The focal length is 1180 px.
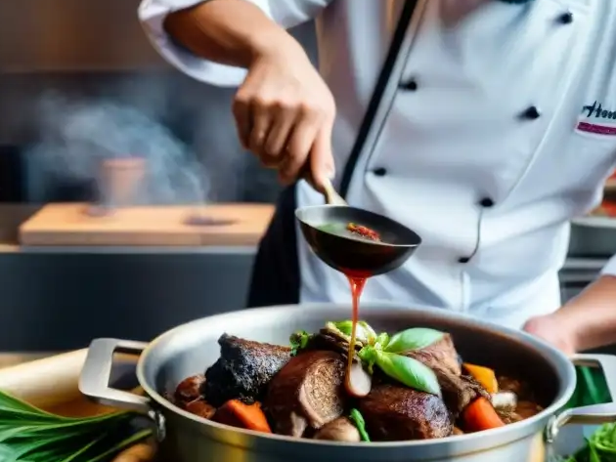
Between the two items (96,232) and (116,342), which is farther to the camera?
(96,232)

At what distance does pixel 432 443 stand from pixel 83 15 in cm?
272

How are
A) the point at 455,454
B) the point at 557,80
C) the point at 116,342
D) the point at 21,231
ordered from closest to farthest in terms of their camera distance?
the point at 455,454, the point at 116,342, the point at 557,80, the point at 21,231

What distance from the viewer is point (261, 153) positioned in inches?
52.8

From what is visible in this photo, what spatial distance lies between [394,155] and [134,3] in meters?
1.86

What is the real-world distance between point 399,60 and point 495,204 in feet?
0.88

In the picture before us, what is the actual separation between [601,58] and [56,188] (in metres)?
2.17

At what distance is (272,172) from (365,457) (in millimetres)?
2488

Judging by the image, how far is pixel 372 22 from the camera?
1844mm

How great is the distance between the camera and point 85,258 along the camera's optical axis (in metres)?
3.06

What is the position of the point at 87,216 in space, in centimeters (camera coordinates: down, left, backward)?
(-4, 60, -324)

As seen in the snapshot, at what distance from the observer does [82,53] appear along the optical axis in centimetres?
354

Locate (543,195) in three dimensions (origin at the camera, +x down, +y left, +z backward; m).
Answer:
(-0.06, -0.37, -1.87)

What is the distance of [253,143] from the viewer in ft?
4.40

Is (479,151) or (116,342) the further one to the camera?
(479,151)

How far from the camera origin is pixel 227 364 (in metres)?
1.22

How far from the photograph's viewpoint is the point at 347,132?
188 cm

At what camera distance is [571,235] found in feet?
9.94

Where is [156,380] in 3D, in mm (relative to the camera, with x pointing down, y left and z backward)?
(161, 163, -1282)

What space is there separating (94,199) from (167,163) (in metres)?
0.25

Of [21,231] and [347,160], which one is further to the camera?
[21,231]

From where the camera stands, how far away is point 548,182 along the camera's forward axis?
1853 mm

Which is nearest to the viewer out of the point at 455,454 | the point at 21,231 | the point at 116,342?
the point at 455,454
